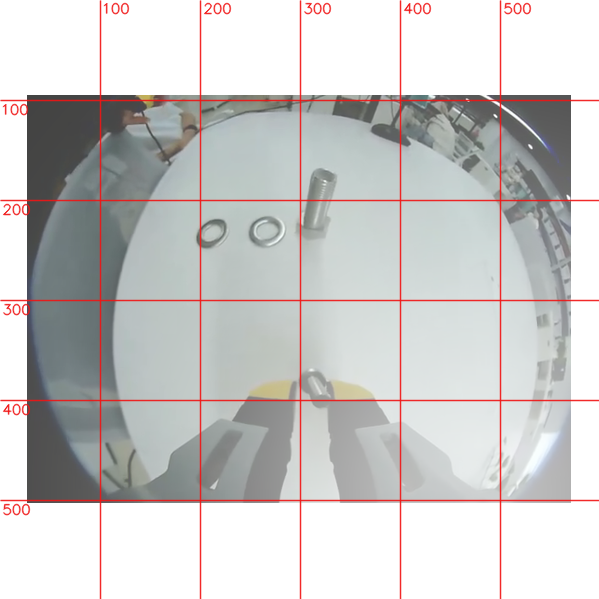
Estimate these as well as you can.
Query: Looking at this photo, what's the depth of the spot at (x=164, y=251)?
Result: Approximately 5.8 in.
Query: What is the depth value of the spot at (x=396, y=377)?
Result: The camera is 5.6 in from the spot at (x=396, y=377).
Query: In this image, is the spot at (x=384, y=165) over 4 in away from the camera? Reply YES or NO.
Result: YES
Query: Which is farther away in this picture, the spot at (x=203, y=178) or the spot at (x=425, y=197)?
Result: Probably the spot at (x=425, y=197).
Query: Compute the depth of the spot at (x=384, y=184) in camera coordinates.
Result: The camera is 7.9 in from the spot at (x=384, y=184).
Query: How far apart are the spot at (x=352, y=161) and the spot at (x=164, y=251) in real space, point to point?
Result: Best guess: 11.2 in.
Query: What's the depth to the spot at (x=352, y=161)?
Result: About 8.2 in.
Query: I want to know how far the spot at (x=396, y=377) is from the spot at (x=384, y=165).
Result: Somewhere around 12.3 in.
